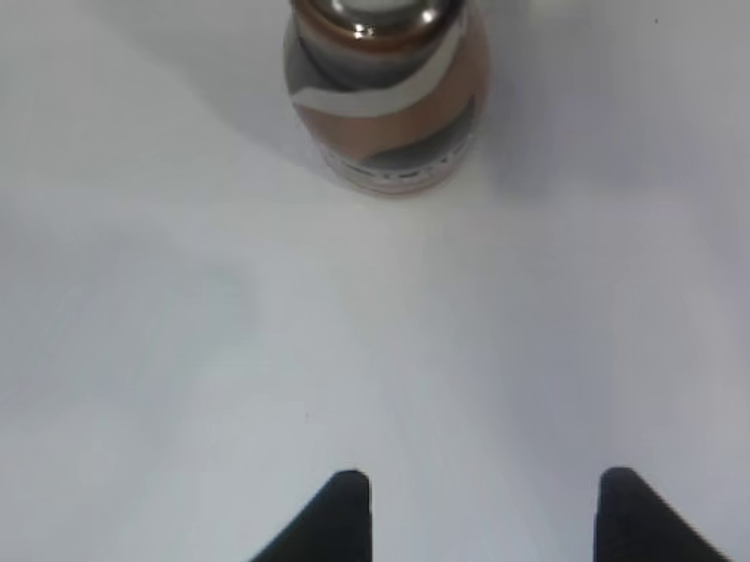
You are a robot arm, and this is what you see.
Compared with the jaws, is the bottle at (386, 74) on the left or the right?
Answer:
left
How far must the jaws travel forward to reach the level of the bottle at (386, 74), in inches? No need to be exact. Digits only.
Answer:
3
